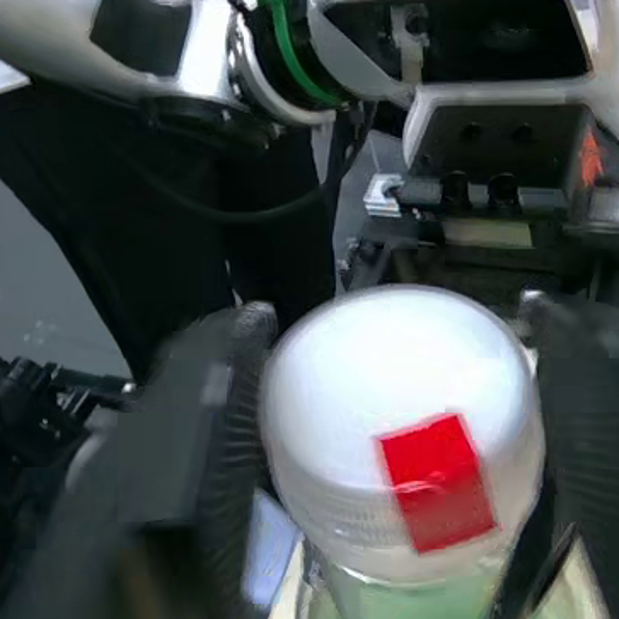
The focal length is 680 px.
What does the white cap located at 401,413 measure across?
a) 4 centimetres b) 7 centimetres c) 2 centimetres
a
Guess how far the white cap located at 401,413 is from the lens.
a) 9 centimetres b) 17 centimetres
a
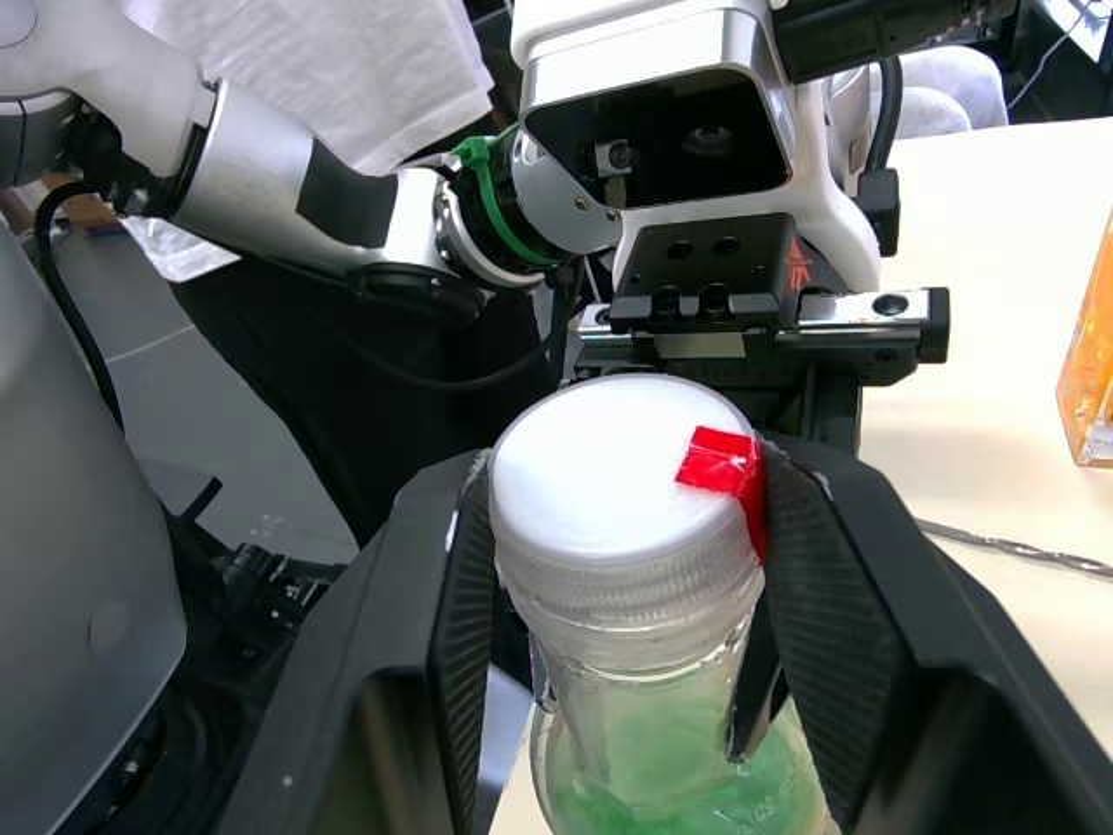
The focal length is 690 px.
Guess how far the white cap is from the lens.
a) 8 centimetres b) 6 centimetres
a
